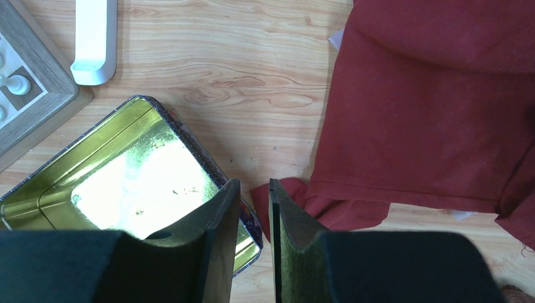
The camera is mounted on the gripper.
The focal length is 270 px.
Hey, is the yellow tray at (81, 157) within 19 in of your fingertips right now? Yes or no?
yes

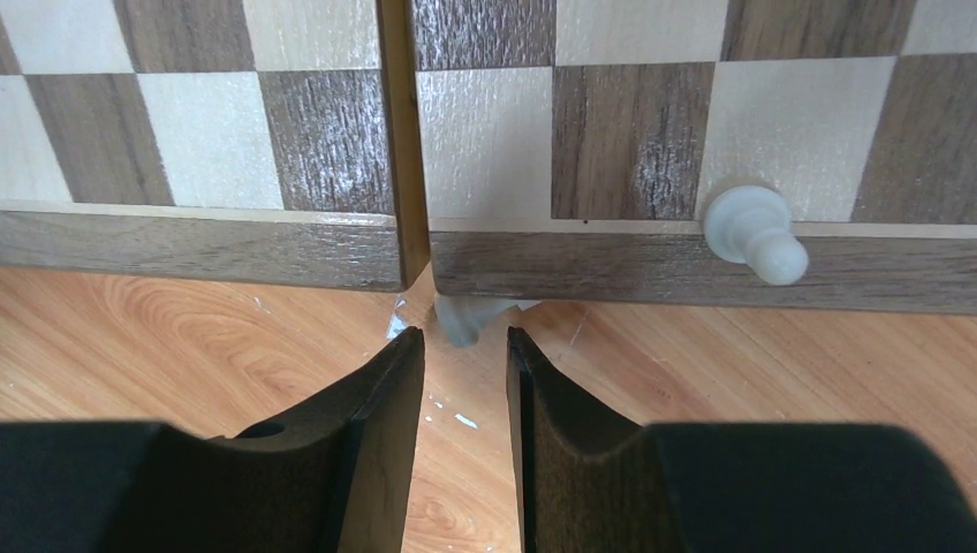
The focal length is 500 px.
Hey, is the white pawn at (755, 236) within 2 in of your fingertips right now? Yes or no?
no

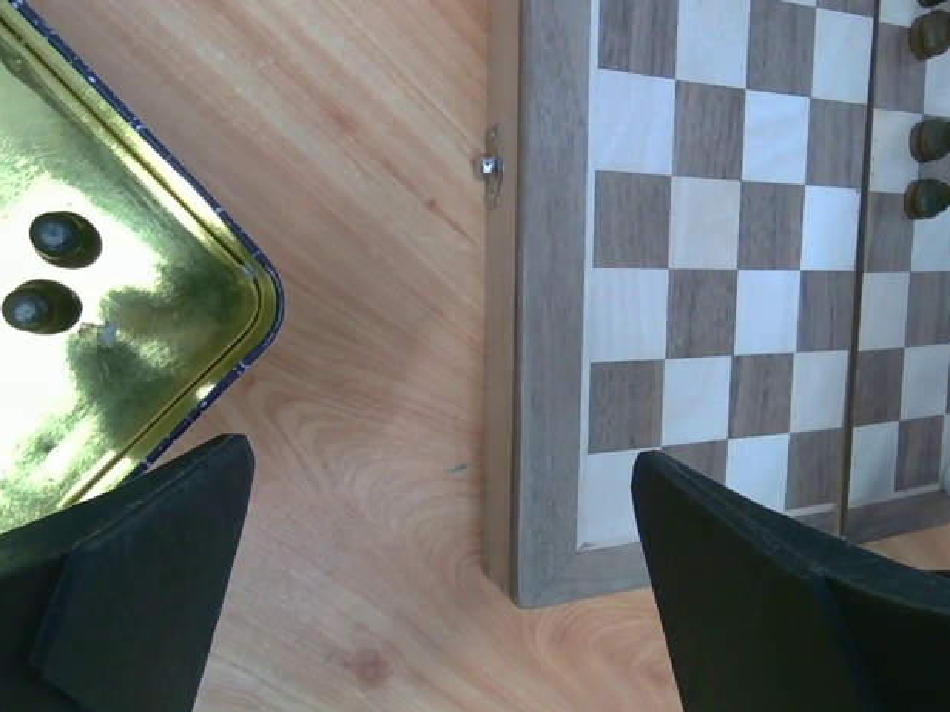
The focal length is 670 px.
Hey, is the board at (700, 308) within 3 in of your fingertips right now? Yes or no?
no

